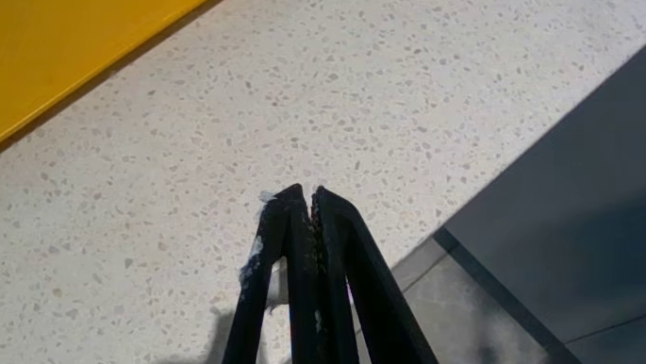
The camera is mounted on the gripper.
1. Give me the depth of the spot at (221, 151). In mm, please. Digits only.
307
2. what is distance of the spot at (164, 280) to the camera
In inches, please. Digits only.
11
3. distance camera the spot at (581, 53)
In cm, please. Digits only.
36
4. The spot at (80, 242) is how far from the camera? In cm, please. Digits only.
28
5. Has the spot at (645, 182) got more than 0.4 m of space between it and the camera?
yes
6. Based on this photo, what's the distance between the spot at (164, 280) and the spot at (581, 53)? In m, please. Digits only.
0.25
